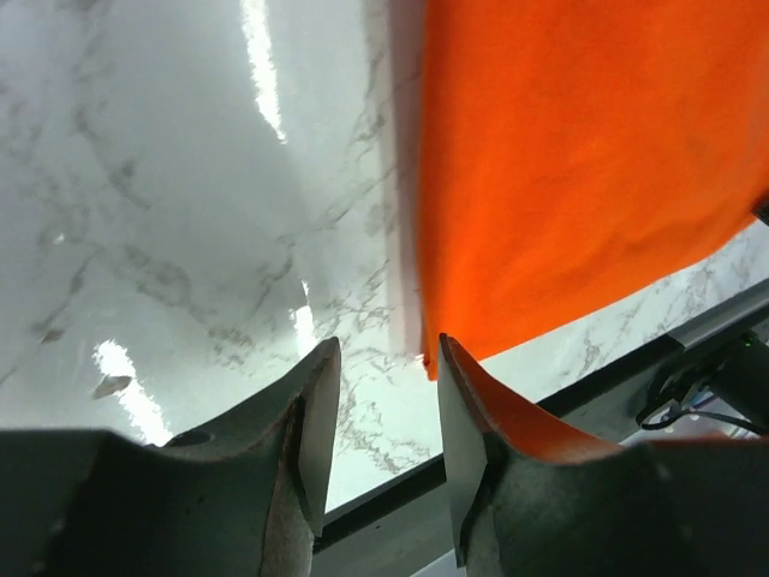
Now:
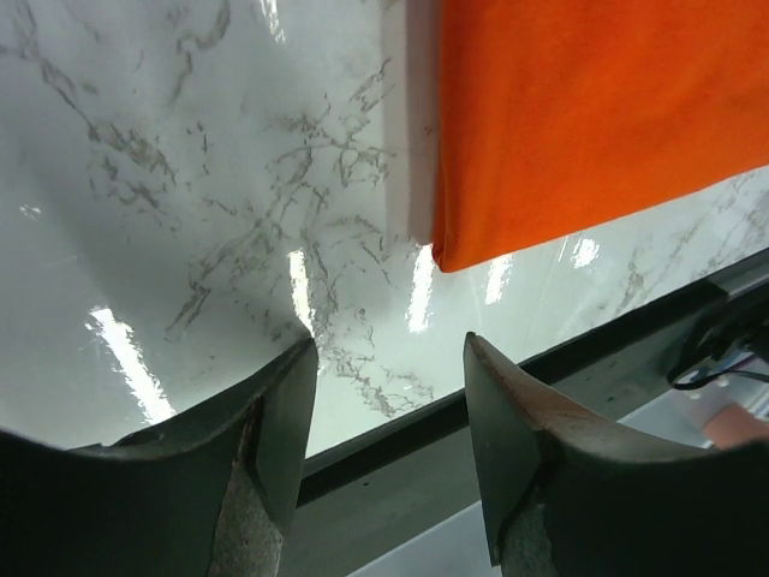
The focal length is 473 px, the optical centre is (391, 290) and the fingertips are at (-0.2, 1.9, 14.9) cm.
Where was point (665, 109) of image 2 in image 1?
[581, 262]
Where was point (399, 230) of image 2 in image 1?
[398, 350]
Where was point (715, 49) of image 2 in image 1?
[615, 220]
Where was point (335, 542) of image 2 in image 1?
[353, 576]
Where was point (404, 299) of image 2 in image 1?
[403, 392]
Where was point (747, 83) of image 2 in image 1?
[646, 232]
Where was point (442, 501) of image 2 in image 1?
[442, 537]
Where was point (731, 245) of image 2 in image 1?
[675, 312]
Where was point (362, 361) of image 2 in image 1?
[373, 436]
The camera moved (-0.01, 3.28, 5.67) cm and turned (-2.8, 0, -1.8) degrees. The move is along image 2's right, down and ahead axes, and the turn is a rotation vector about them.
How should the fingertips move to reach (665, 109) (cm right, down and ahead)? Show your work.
Match in image 1: (581, 262)
Lens distortion: small
Without the rotation = (581, 262) rotated by (2.8, 0, 1.8) degrees = (583, 245)
Disparity in y = 245 - 109 = 136 px
Pixels from centre = 245 - 290 = -45 px
Depth = (focal length * move down - pixels from centre * move ahead) / disparity = (473 * 3.28 - (-45) * 5.67) / 136 = (1551.44 - (-255.15)) / 136 = 1806.59 / 136 = 13.3 cm
Right of the camera: about 7.9 cm
Down from the camera: about -5.1 cm
From the fingertips = (right, down, depth) - fingertips = (7.9, -5.1, 13.3) - (-0.2, 1.9, 14.9) = (8.1, -7.0, -1.6) cm
If I closed now, would that point be between the fingertips? no
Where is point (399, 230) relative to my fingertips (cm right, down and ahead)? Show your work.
Match in image 1: (398, 350)
Lens distortion: small
Without the rotation = (398, 350) rotated by (2.8, 0, 1.8) degrees = (396, 327)
Disparity in y = 327 - 230 = 97 px
Pixels from centre = 327 - 290 = 37 px
Depth = (focal length * move down - pixels from centre * move ahead) / disparity = (473 * 3.28 - 37 * 5.67) / 97 = (1551.44 - 209.79) / 97 = 1341.65 / 97 = 13.8 cm
Right of the camera = (x - centre x) * depth / focal length = (399 - 391) * 13.8 / 473 = 0.2 cm
Down from the camera = (y - centre y) * depth / focal length = (230 - 290) * 13.8 / 473 = -1.8 cm
From the fingertips = (right, down, depth) - fingertips = (0.2, -1.8, 13.8) - (-0.2, 1.9, 14.9) = (0.4, -3.7, -1.1) cm
If I closed now, would that point be between the fingertips? no
